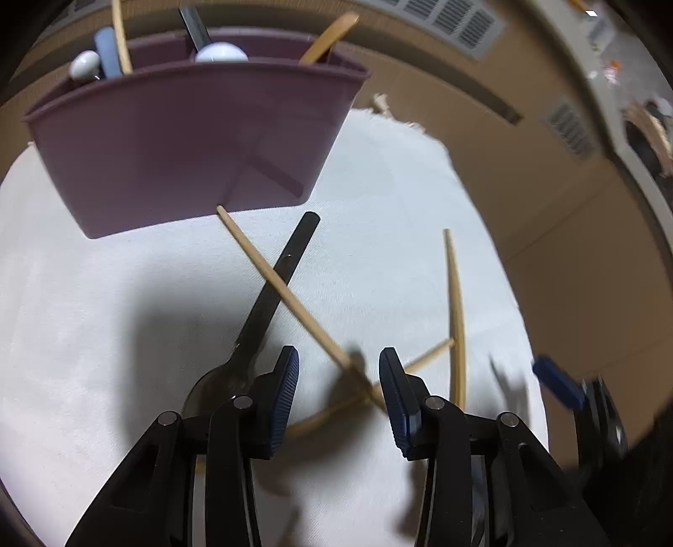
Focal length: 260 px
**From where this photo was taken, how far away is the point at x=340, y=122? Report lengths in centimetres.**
12.6cm.

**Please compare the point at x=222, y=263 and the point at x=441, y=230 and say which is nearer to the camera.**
The point at x=222, y=263.

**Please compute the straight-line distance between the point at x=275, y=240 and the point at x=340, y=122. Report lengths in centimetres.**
8.5cm.

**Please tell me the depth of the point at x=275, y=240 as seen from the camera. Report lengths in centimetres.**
16.5cm.

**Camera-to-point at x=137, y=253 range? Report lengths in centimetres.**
12.6cm.

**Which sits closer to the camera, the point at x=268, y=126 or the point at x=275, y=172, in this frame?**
The point at x=268, y=126.

